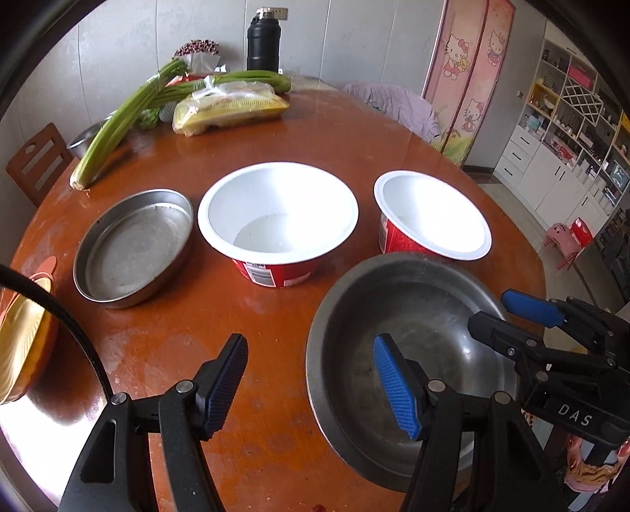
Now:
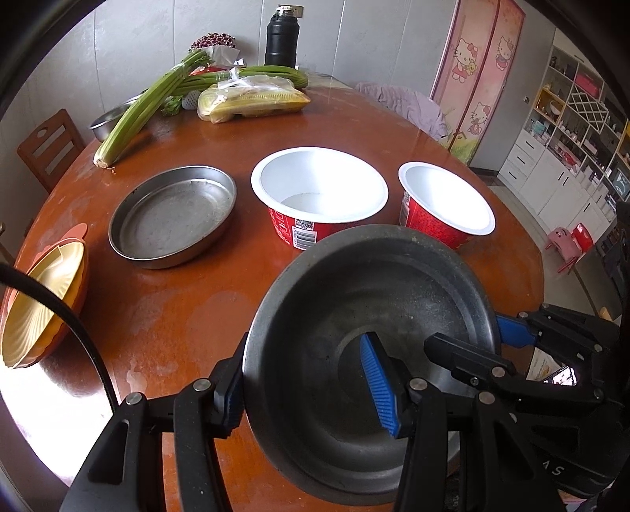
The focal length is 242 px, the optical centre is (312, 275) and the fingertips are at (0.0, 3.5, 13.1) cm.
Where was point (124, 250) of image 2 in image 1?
[89, 286]
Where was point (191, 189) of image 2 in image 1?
[155, 215]
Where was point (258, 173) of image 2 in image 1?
[207, 200]
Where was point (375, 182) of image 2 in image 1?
[345, 200]
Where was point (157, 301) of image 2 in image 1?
[118, 342]
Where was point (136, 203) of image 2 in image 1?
[102, 233]
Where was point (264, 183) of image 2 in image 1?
[214, 212]
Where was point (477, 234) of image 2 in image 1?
[467, 257]
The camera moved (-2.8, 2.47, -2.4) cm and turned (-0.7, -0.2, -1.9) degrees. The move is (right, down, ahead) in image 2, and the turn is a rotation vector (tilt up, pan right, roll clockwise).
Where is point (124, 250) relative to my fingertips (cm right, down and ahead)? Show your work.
In image 1: (89, 286)
Lens distortion: too large to triangulate
Estimated depth ≈ 17.8 cm
Right of the camera ≈ -17.9 cm
Down from the camera ≈ -2.4 cm
From the fingertips = (right, down, depth) - fingertips = (-17.9, -2.4, 17.8) - (0.0, 3.5, 13.1) = (-17.9, -5.9, 4.7) cm
Between the fingers? no
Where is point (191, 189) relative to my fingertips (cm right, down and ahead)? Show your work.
In image 1: (155, 215)
Lens distortion: too large to triangulate
Estimated depth ≈ 23.7 cm
Right of the camera ≈ -13.7 cm
Down from the camera ≈ -9.7 cm
From the fingertips = (right, down, depth) - fingertips = (-13.7, -9.7, 23.7) - (0.0, 3.5, 13.1) = (-13.7, -13.2, 10.6) cm
Between the fingers? no
